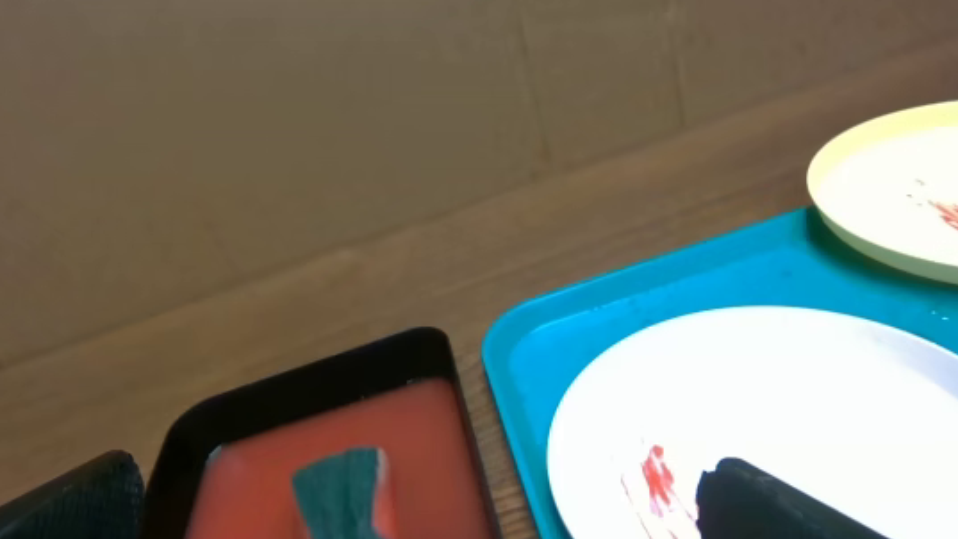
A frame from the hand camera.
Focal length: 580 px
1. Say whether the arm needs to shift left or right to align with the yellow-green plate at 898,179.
Right.
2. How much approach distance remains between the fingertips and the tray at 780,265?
26.5 cm.
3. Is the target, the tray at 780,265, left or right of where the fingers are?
Right.
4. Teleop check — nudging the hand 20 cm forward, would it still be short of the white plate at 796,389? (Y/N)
N.
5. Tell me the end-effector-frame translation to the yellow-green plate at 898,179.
Right 31.2 cm, down 3.5 cm and forward 29.7 cm.
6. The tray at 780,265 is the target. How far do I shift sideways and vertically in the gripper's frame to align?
Right 22.9 cm and down 8.3 cm.
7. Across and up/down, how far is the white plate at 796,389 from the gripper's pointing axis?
Right 18.3 cm and down 10.0 cm.
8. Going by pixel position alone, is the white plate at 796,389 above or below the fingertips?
Above.
